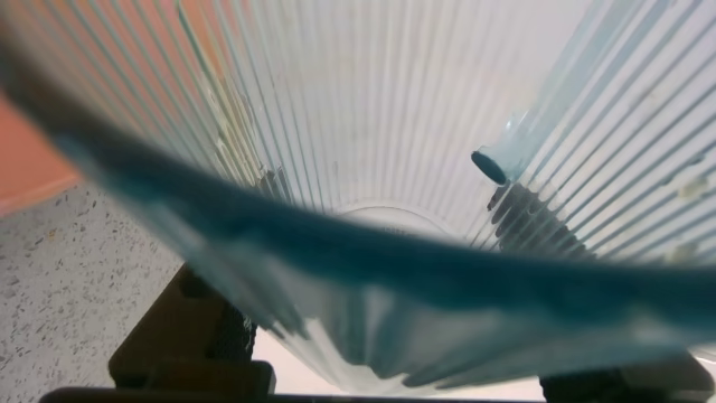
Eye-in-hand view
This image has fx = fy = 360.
How far is pixel (161, 278) from where the picture was taken?
Approximately 28.8cm.
Along the viewing direction, how far away is pixel (39, 383)?
Approximately 18.9cm.
I need the depth offset of pixel (110, 330) relative to pixel (62, 347), please.
Approximately 4.1cm.
Tell me the distance from the viewpoint to pixel (125, 297).
Approximately 24.5cm.
